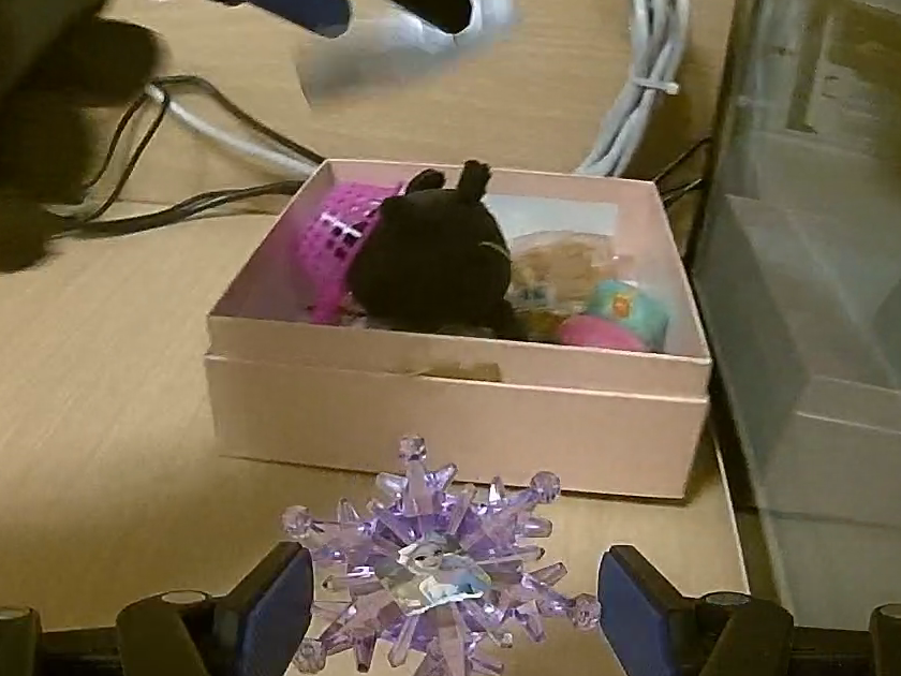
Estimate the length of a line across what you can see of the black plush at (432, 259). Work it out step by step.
Physical span ≈ 7.5 cm
Edges: (348, 275), (506, 247)
Apparent span = √((506 − 348)² + (275 − 247)²) = 160 px
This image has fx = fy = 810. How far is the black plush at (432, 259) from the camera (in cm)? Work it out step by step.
Depth = focal length × physical span ÷ apparent span = 810 × 7.5 ÷ 160 = 38.0 cm
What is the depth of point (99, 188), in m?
0.538
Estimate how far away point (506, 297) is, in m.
0.381
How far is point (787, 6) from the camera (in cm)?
31.8
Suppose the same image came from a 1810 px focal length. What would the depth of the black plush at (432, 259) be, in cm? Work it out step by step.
Depth = focal length × physical span ÷ apparent span = 1810 × 7.5 ÷ 160 = 84.8 cm
